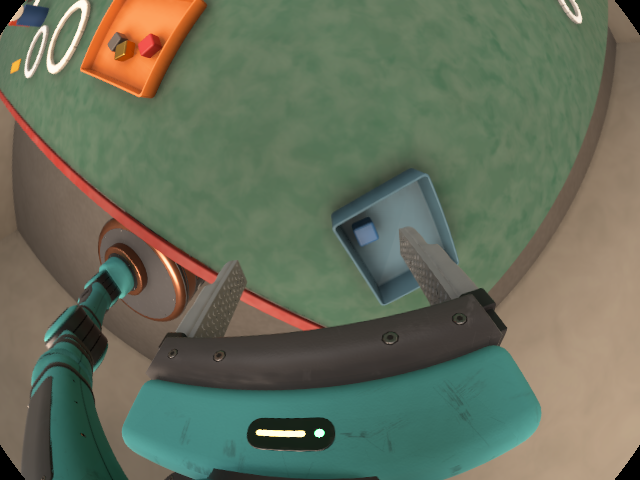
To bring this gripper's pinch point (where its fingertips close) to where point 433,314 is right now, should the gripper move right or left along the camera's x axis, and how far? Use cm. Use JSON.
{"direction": "right", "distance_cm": 3.3}

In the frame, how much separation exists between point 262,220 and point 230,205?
62 mm

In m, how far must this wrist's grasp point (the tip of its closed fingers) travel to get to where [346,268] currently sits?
0.28

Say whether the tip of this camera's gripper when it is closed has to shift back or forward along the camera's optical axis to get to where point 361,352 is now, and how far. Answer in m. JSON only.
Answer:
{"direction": "back", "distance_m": 0.099}

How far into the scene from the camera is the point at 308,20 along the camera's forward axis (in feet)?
0.78

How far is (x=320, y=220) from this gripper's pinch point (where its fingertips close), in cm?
23.3

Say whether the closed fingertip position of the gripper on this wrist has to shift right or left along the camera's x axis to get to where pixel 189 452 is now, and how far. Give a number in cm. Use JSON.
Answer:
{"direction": "left", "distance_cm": 2.8}

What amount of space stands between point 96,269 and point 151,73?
216.7 cm

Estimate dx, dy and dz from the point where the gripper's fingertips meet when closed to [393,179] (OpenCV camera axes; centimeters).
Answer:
(11.6, -10.6, 18.4)

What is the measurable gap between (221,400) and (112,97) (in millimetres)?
564

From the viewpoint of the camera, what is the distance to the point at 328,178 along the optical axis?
0.35 metres

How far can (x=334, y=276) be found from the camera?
0.43 metres

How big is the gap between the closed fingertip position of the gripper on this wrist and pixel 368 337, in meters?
0.10

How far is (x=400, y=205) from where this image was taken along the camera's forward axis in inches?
14.34

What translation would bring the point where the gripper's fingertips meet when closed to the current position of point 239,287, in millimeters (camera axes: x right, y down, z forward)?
(-53, 20, -6)

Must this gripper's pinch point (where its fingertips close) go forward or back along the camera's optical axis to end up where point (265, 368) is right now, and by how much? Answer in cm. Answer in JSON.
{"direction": "back", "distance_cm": 9.9}

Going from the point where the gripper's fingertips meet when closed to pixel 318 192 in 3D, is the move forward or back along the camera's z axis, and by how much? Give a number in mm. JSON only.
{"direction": "forward", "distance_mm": 209}

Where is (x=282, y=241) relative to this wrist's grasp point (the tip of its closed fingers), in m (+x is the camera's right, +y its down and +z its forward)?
(-0.065, -0.009, 0.246)

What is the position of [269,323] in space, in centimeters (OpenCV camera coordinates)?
(-35.3, 58.3, 150.2)

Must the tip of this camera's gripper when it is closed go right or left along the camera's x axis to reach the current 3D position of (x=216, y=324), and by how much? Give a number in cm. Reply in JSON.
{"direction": "left", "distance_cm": 5.4}
